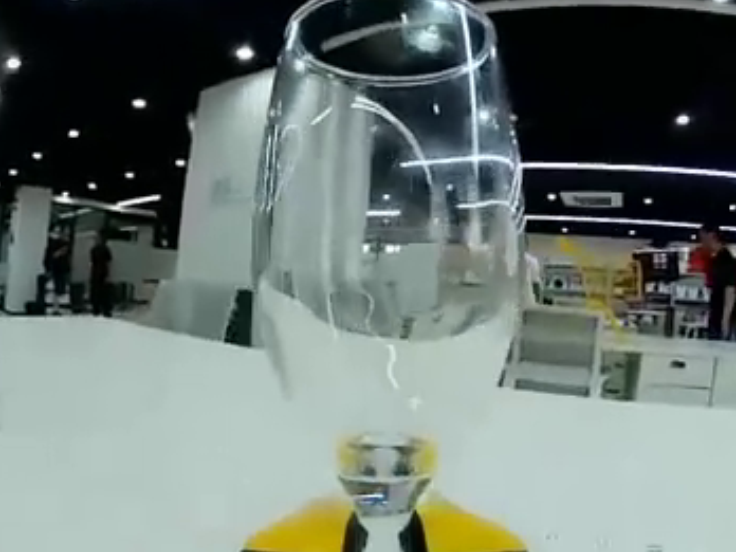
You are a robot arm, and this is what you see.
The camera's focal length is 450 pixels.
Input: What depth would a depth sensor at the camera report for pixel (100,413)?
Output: In this image, the depth of pixel (100,413) is roughly 53.0 centimeters.
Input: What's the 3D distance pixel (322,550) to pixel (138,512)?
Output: The Euclidean distance from pixel (322,550) to pixel (138,512) measures 32.3 centimeters.
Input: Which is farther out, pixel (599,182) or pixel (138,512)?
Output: Depth comparison of pixel (599,182) and pixel (138,512): the farther is pixel (599,182).
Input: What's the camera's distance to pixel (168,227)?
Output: The distance between the lens and pixel (168,227) is 332.1 centimeters.
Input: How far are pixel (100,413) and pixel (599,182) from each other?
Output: Straight-line distance, pixel (100,413) to pixel (599,182): 567.2 centimeters.
